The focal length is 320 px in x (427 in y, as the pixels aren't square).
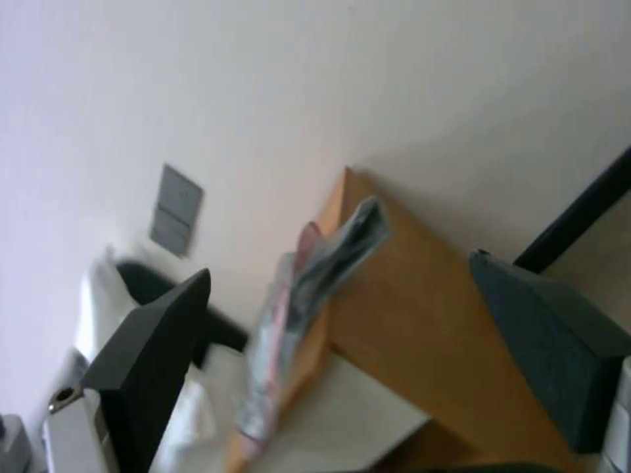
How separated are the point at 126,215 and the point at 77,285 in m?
0.299

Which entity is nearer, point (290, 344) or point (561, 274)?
point (290, 344)

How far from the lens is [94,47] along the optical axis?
604 millimetres

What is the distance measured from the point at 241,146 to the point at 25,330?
0.963 metres

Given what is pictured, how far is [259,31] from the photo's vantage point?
1.800 ft

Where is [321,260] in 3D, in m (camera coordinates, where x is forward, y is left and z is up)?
(0.390, -0.006, -0.020)

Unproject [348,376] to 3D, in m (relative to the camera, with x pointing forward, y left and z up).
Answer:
(0.390, -0.039, -0.127)

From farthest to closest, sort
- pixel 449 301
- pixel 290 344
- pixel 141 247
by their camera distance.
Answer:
1. pixel 141 247
2. pixel 449 301
3. pixel 290 344

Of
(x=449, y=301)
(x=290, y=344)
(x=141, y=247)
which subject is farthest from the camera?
(x=141, y=247)

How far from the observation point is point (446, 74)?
1.761ft

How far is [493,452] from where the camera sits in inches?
16.43

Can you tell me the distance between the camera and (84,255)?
2.779ft

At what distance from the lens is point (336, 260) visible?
15.44 inches

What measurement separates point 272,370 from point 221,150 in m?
0.418

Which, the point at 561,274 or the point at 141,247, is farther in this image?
the point at 141,247

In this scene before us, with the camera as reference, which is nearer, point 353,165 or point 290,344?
point 290,344

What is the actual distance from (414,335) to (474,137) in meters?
0.308

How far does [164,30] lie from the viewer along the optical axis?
1.871ft

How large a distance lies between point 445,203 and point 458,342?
228 millimetres

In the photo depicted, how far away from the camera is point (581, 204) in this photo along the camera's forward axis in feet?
1.972

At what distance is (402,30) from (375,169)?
0.190 metres

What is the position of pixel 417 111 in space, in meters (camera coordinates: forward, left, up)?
(0.571, -0.180, 0.170)

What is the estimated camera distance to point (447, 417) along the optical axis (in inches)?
15.90
